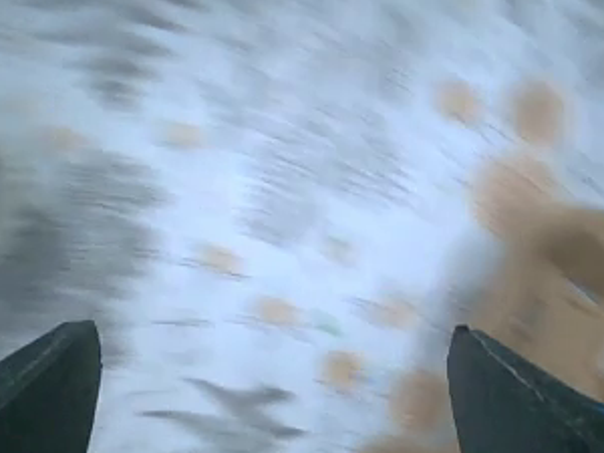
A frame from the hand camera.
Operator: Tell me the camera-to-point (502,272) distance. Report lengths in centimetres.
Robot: around 37.2 centimetres
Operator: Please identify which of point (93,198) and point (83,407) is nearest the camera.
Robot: point (83,407)
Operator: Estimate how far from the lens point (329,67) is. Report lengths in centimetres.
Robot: around 37.8 centimetres
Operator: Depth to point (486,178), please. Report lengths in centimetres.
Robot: around 37.8 centimetres
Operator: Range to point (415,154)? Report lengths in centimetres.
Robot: around 37.8 centimetres
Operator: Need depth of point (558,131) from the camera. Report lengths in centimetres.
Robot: around 37.9 centimetres
